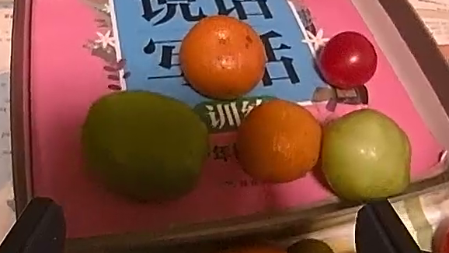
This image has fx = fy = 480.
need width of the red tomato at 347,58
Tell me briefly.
Best guess: 34 mm.
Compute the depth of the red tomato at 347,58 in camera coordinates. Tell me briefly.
Around 252 mm.
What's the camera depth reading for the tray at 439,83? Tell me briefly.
258 mm, roughly.
